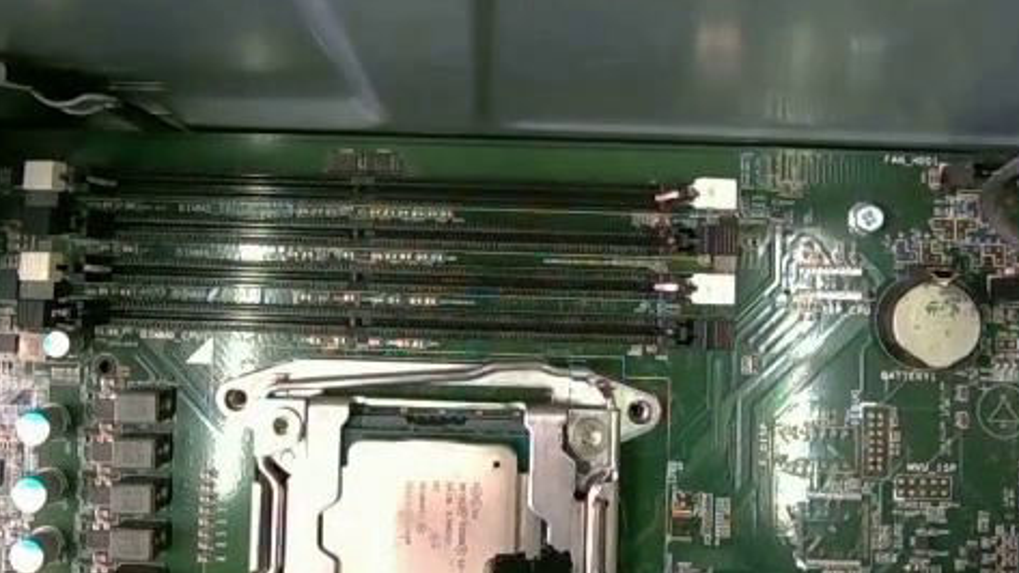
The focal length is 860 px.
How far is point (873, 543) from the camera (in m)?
0.195
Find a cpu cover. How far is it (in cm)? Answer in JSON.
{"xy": [287, 481], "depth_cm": 19.3}
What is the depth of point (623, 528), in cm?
19.7
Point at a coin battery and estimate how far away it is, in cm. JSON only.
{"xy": [927, 322], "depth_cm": 19.2}
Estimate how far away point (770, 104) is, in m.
0.158
